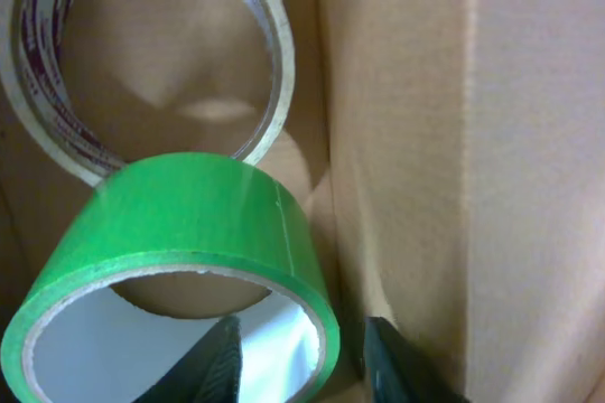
With respect to the fingers, the tape roll at 189,213 is located on the left.
Moving straight along its axis, the tool tip reaches the level of the tape roll at 189,213 after 0.3 inches.
In gripper coordinates, the vertical delta from the gripper's pointing axis to the tape roll at 189,213 is 1.2 inches up.
